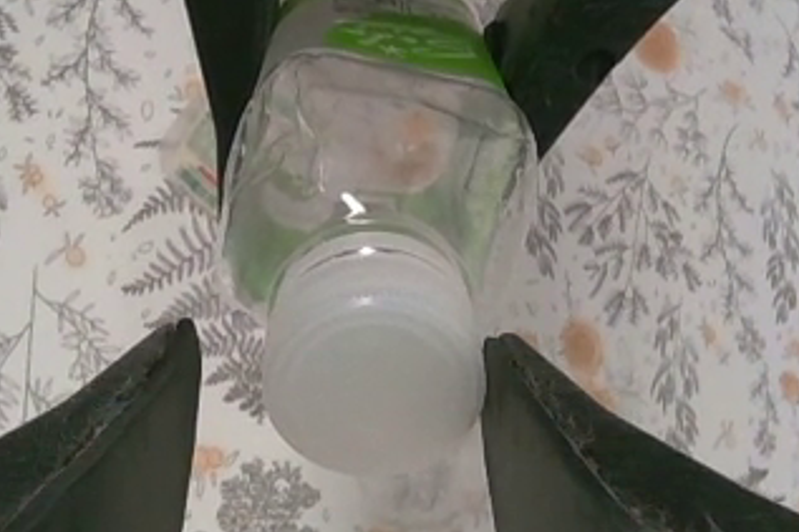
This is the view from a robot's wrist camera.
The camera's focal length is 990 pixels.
Input: If the photo is rotated 90 degrees clockwise, which ends up farther right: the white cap near 374,344 or the bottle near 384,155?
Output: The bottle.
Input: From one position equally far from both, which of the bottle near 384,155 or the white cap near 374,344 would still fit entirely in the frame at a tighter zoom?
Output: The white cap.
Input: Ranking the objects by how close they appear to the image's bottom edge, closest first, does the white cap near 374,344 rank above the bottle near 384,155?
Output: Yes.
Input: Would the gripper need to open less wide for the white cap near 374,344 than for the bottle near 384,155?
Output: Yes.
